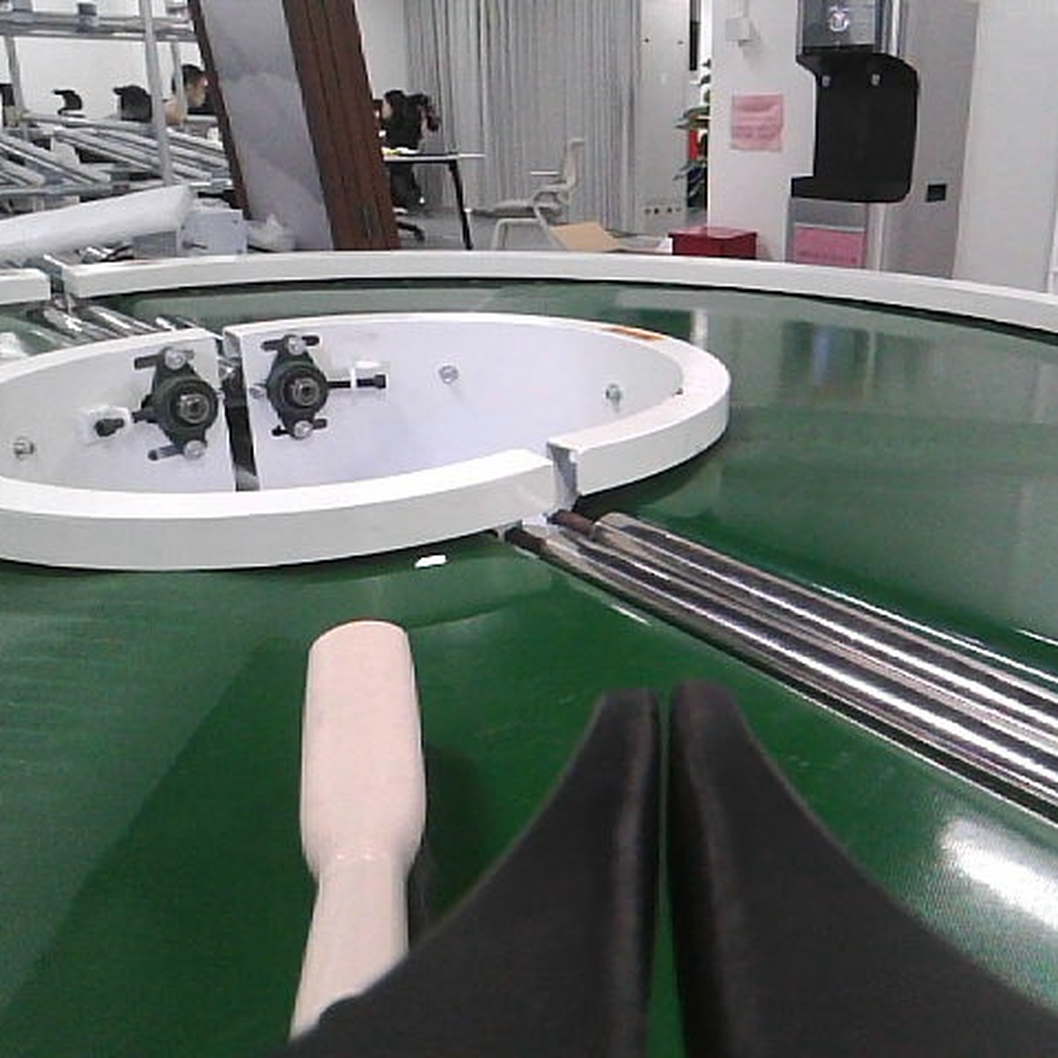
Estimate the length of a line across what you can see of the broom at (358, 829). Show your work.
Real span ≈ 3.6 cm
Edge pixels: (300, 828), (423, 832)
Apparent span = sqrt((423 - 300)^2 + (832 - 828)^2) = 123 px
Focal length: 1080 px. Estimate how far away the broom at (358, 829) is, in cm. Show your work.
Distance = focal length * real span / apparent span = 1080 * 3.6 / 123 = 31.6 cm
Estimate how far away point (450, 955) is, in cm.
6.9
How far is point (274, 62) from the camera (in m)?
2.017
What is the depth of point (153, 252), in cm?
194.6
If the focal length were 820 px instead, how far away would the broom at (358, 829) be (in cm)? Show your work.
Distance = focal length * real span / apparent span = 820 * 3.6 / 123 = 24.0 cm
